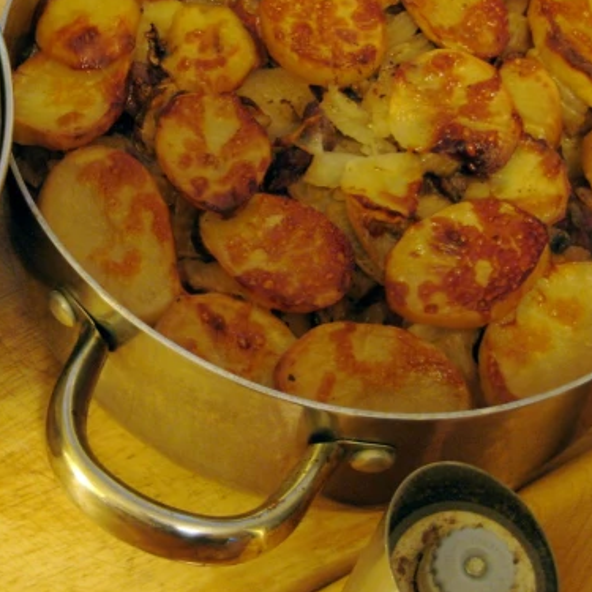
Prompt: From the image, estimate how long the golden potato slice @ (371,370) really is. In mm, please.
Response: 68 mm

Prompt: What distance is the pan handle @ (153,513) from the camera at? In mm, please.
Response: 553 mm

Prompt: how wide the pan handle @ (153,513) is? In mm, please.
Response: 91 mm

